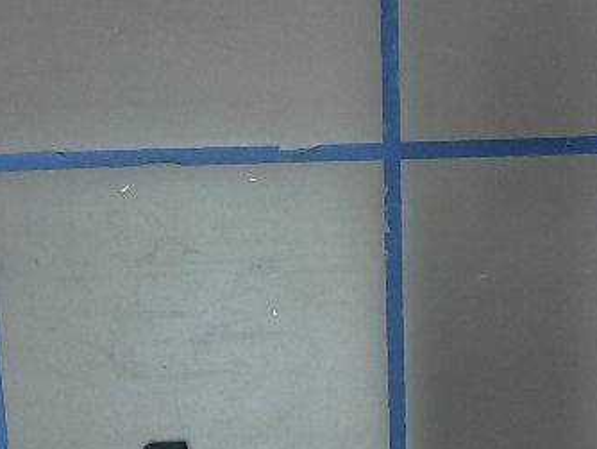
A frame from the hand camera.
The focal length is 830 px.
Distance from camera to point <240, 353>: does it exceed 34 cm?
yes
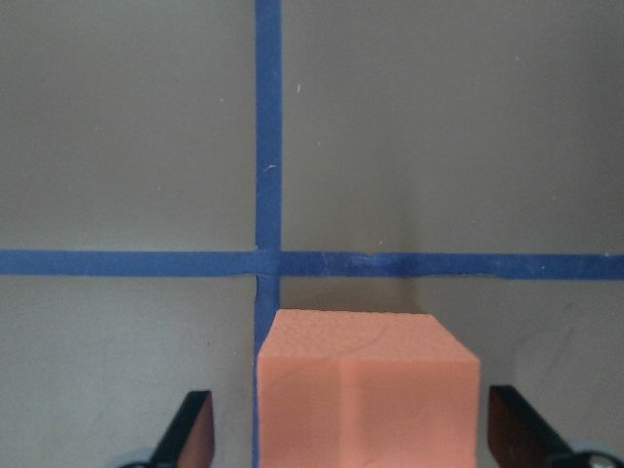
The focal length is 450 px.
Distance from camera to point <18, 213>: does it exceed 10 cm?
yes
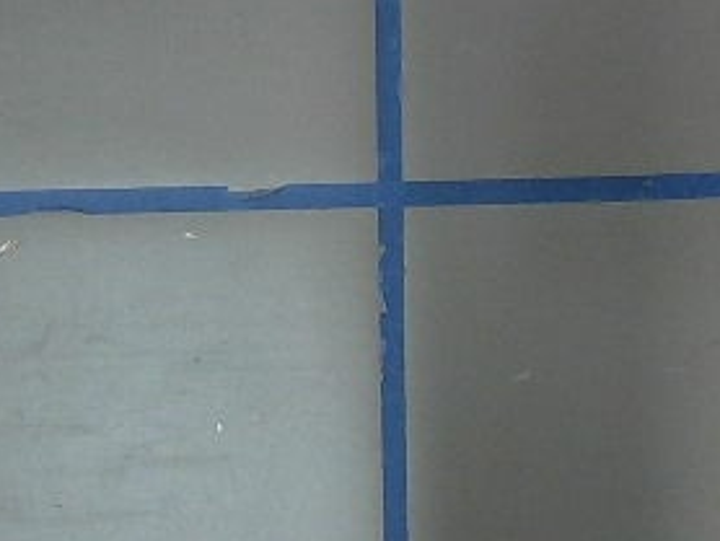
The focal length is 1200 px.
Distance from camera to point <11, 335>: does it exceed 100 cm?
no
